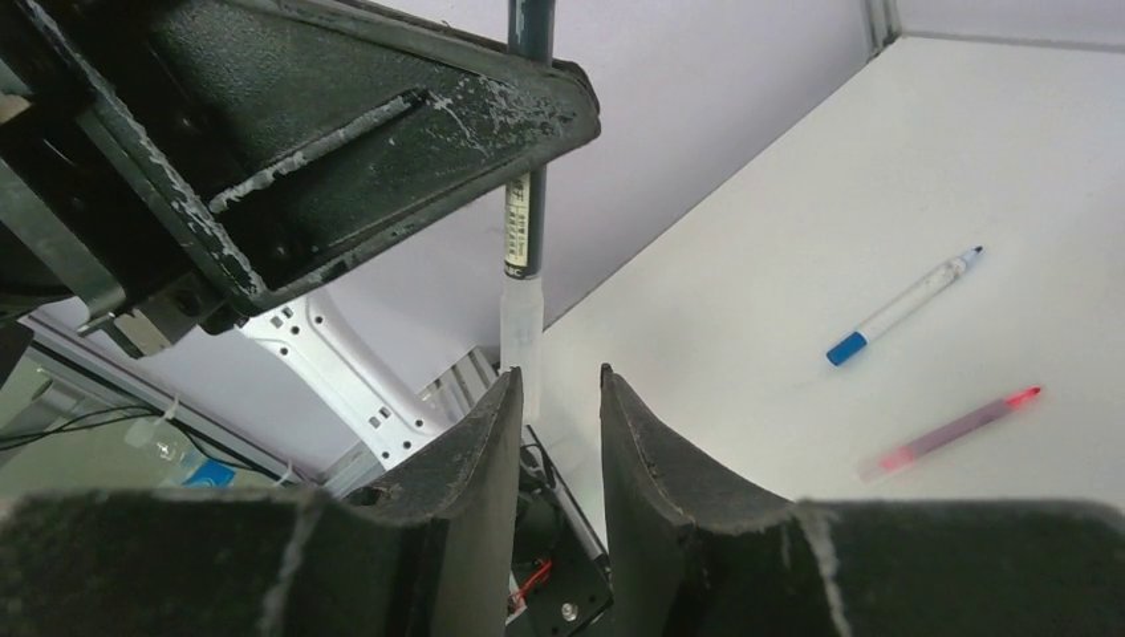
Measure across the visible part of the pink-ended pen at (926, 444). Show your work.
True span ≈ 14.0 cm
Edges: (861, 477), (1040, 387)
Span in the image = √((1040 − 861)² + (477 − 387)²) = 200 px
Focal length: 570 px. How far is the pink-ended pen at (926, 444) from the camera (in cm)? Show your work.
Depth = focal length × true span ÷ span in the image = 570 × 14.0 ÷ 200 = 39.9 cm
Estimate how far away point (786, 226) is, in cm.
64.5
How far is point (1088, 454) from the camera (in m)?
0.373
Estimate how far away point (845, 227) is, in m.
0.600
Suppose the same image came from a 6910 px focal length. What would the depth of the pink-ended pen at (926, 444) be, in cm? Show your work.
Depth = focal length × true span ÷ span in the image = 6910 × 14.0 ÷ 200 = 483.7 cm
